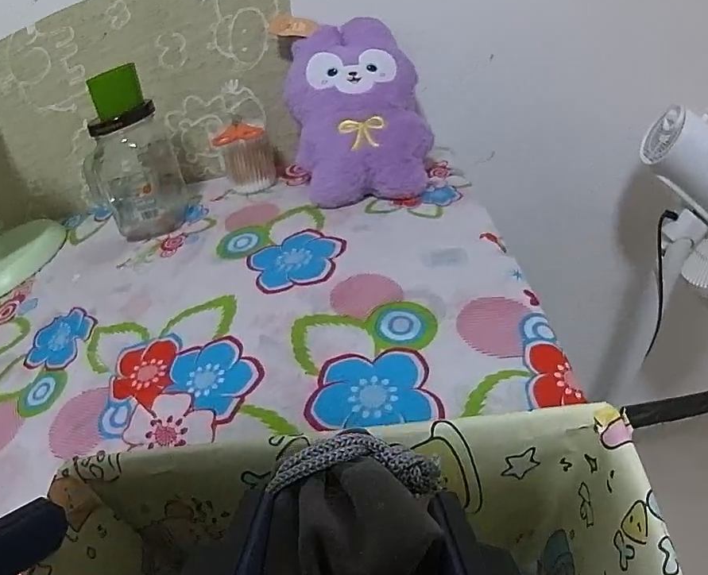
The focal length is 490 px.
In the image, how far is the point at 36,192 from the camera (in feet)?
1.928

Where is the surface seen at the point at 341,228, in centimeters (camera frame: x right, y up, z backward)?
(-1.2, 5.5, -45.0)

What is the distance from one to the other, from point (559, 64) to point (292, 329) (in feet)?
1.618

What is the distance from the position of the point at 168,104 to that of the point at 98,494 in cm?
52.8

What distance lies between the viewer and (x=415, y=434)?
0.466ft

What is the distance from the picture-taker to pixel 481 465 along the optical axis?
14.5cm

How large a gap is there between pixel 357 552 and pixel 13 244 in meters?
0.632

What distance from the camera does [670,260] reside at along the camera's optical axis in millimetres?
541

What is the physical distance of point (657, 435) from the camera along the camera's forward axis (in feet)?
3.341

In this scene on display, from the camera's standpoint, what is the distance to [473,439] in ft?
0.464

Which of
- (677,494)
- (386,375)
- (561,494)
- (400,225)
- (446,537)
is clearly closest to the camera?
(446,537)

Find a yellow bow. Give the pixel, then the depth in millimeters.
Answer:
(361, 125), 459 millimeters

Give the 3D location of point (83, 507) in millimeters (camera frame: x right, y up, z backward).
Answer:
(-95, -72, -138)

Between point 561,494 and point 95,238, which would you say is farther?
point 95,238

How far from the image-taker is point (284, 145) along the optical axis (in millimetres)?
598

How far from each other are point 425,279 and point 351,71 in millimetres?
240

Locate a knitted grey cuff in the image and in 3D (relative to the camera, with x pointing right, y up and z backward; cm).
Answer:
[352, 449], at (0.0, -4.1, -11.9)

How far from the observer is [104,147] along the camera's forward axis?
43.9cm

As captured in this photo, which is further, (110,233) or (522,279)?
(110,233)
